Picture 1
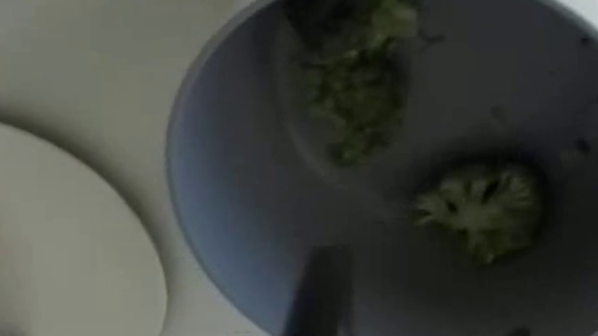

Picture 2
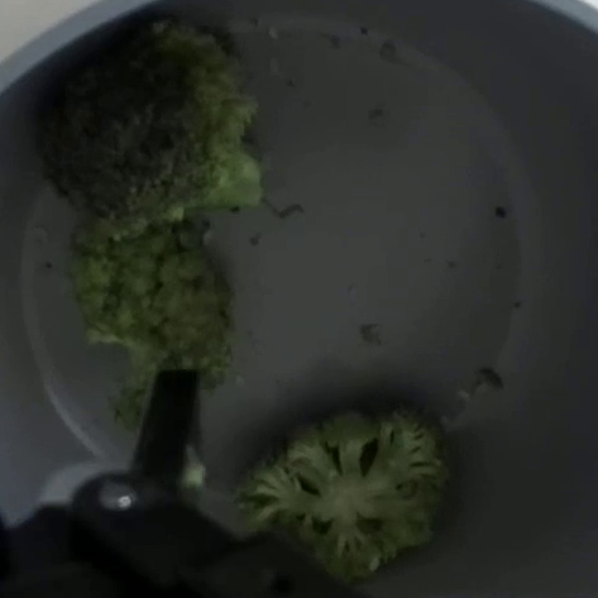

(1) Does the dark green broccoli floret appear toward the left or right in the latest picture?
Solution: Left
